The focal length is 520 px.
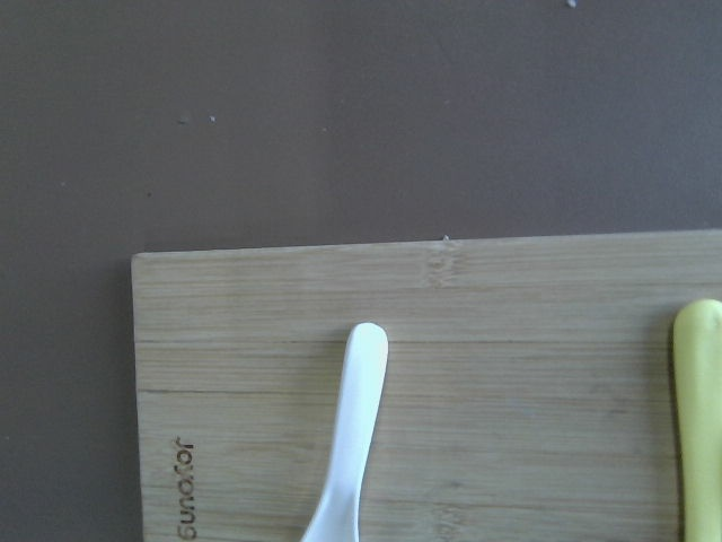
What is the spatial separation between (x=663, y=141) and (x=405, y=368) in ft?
0.455

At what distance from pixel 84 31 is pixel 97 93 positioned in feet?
0.106

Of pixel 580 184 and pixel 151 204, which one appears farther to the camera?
pixel 151 204

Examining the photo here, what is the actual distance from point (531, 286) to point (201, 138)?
0.165 m

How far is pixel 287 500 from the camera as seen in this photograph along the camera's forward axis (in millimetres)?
226

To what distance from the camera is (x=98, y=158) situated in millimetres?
259

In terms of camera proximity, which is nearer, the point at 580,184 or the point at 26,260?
the point at 580,184

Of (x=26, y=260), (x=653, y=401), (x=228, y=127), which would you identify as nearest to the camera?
(x=653, y=401)

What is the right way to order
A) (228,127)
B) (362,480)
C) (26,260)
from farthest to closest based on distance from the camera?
(26,260) > (228,127) > (362,480)

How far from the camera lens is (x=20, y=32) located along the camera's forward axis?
26.6cm

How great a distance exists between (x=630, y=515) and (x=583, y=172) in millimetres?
136

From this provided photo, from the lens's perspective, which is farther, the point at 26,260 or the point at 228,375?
the point at 26,260

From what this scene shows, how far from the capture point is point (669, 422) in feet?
0.641

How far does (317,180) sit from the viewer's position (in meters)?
0.237

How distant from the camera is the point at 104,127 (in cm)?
25.8

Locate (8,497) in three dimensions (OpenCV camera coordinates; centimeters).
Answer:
(-18.7, 12.1, 27.4)

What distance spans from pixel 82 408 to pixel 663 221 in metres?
0.283

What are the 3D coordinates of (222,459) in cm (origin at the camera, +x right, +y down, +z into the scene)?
(-6.2, 8.4, 23.1)

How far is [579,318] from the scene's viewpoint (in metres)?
0.202

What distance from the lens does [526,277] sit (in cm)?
20.5

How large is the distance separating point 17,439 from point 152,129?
177mm

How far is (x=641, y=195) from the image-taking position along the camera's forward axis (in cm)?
21.1

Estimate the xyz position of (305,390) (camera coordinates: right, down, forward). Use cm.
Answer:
(-2.5, 5.2, 22.4)
